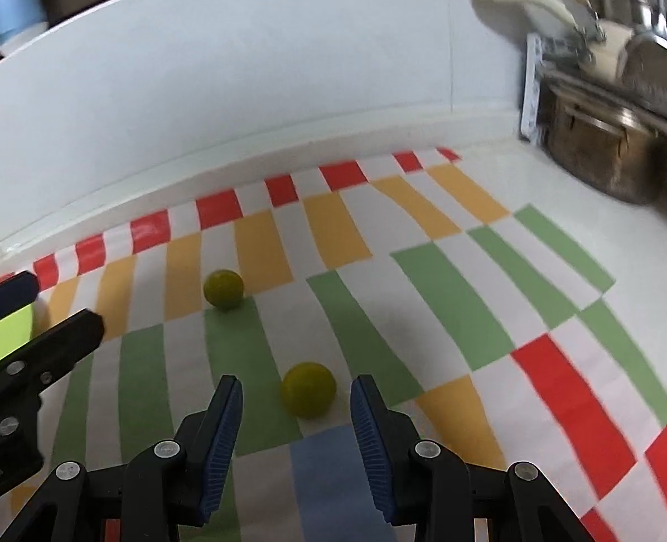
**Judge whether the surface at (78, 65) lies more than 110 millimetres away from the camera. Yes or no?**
yes

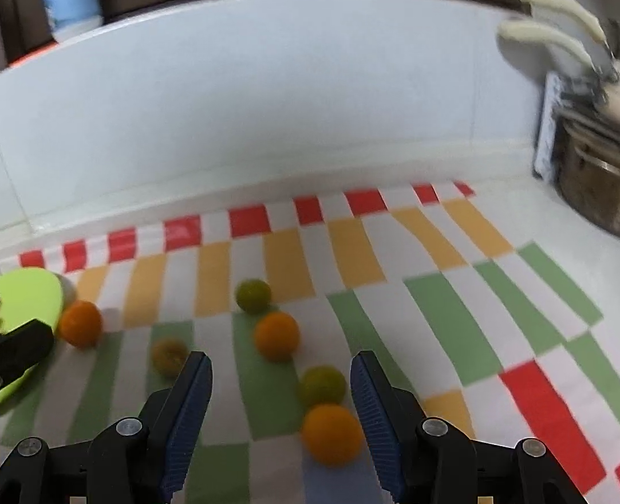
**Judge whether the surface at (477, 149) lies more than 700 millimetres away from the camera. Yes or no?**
no

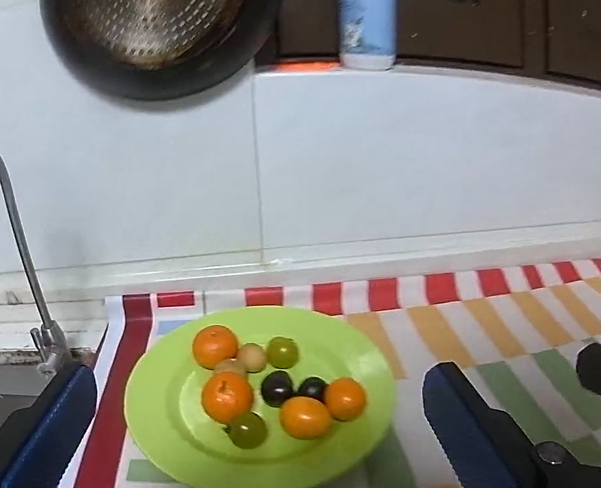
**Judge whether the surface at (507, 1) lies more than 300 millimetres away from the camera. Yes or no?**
yes

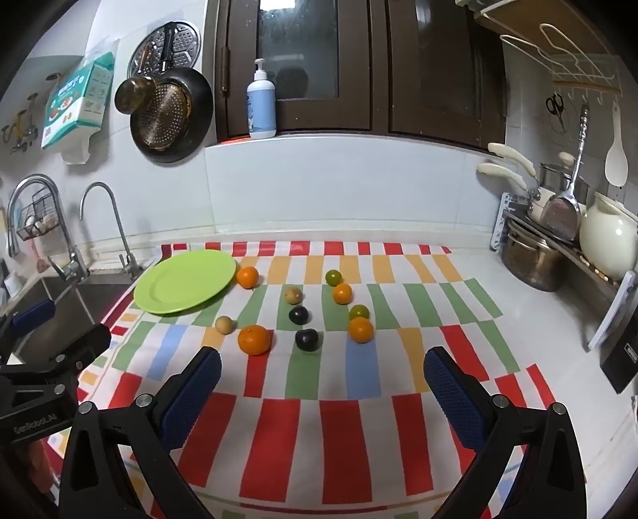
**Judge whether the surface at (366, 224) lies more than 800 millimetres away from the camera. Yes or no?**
no

